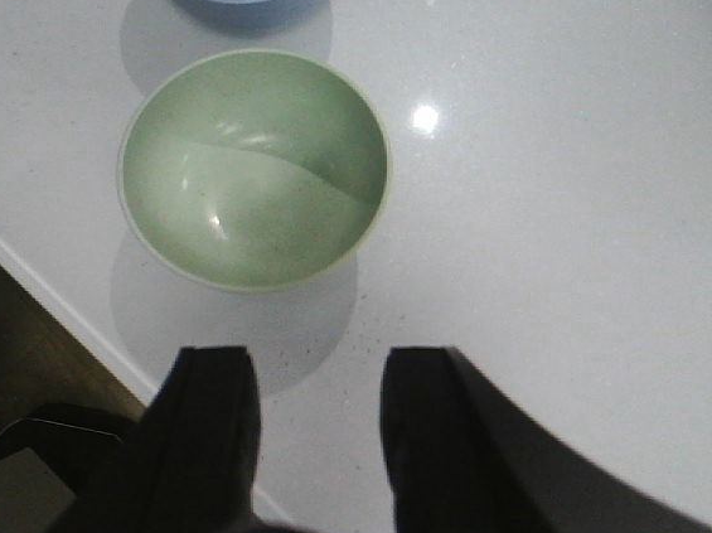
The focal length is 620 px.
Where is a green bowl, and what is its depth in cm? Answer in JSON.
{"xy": [253, 165], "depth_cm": 35.3}
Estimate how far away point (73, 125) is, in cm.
38.1
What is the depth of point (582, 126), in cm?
37.9
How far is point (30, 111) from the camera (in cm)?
38.5
